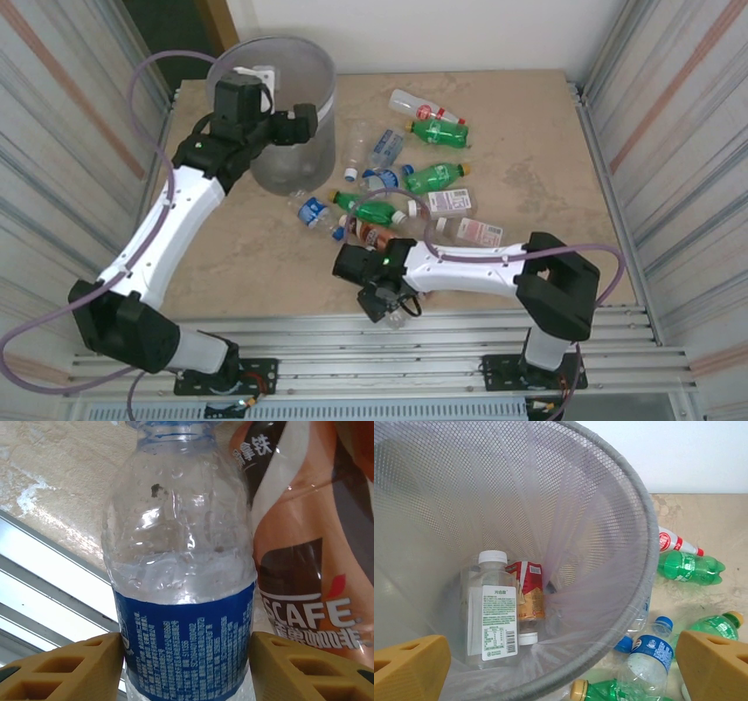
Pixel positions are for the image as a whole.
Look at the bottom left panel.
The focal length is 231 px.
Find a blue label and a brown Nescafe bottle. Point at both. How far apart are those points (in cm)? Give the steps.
Blue label: pixel (186, 648), depth ~ 7.1 cm
Brown Nescafe bottle: pixel (304, 567), depth ~ 7.5 cm
Difference in the image plane ~ 4.6 cm
Depth difference = 7.5 - 7.1 = 0.4 cm
Distance = sqrt(difference in the image plane**2 + depth difference**2) = sqrt(4.6**2 + 0.4**2) = 4.6 cm
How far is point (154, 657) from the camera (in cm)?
7.4
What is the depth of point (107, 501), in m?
0.111
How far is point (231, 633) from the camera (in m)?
0.074
